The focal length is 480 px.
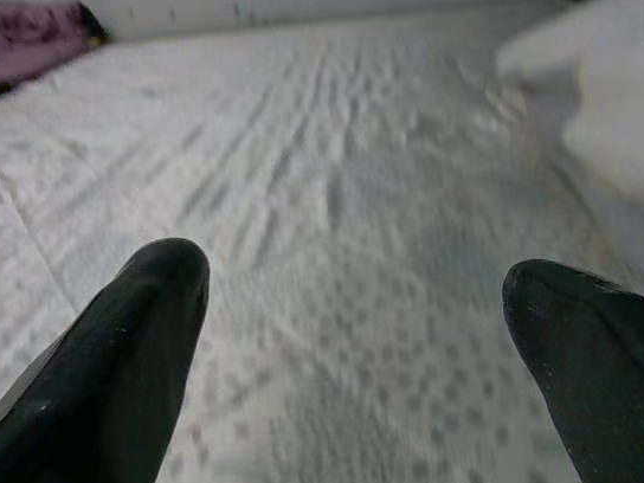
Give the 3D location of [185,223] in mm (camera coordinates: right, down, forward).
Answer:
(-130, -18, 457)

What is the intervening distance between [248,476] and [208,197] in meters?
0.319

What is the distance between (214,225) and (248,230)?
0.037 meters

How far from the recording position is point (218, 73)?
3.089 feet

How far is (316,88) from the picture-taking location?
0.788m

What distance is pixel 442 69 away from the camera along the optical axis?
80.2 cm

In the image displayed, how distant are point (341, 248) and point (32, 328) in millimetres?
236

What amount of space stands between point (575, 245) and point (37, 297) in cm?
42.2

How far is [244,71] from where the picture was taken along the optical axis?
93.6 cm

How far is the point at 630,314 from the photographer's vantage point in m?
0.069

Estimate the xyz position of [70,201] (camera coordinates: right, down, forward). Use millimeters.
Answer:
(-275, -44, 528)

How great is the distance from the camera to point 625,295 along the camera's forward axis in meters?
0.074

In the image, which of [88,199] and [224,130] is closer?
[88,199]

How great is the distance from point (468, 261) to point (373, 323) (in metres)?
0.099

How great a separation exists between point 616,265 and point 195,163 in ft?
1.465

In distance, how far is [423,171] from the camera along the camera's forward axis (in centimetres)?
49.6

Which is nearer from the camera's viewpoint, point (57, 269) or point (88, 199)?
point (57, 269)

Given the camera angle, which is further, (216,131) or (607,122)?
(216,131)

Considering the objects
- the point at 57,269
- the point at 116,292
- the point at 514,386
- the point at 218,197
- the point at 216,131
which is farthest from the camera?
the point at 216,131

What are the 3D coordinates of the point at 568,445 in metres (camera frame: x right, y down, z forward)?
(0.042, 0.035, 0.081)

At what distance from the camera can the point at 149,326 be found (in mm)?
71

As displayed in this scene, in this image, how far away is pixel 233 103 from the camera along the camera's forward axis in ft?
2.500

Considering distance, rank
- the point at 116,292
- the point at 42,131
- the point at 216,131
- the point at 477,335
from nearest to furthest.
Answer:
the point at 116,292
the point at 477,335
the point at 216,131
the point at 42,131
